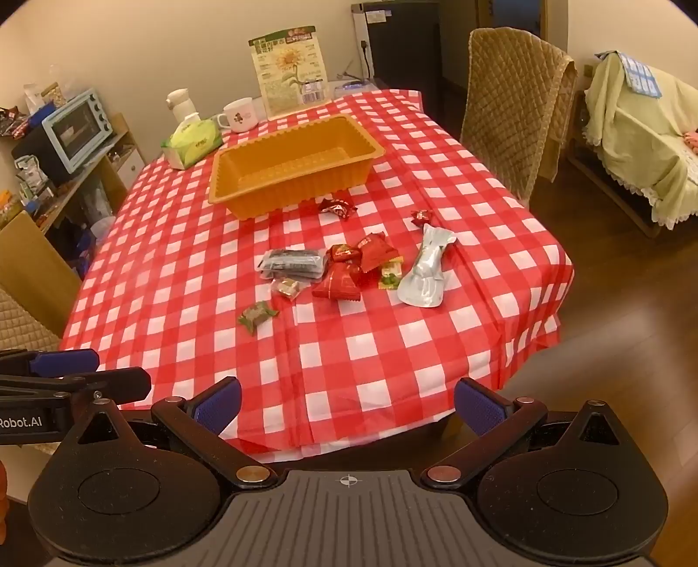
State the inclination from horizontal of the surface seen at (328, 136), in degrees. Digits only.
76
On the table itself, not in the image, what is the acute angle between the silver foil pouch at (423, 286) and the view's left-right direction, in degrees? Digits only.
69
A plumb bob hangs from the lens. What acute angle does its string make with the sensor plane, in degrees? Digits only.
49
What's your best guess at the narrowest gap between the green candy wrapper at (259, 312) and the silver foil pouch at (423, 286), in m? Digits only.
0.138
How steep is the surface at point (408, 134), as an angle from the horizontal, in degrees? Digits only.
0
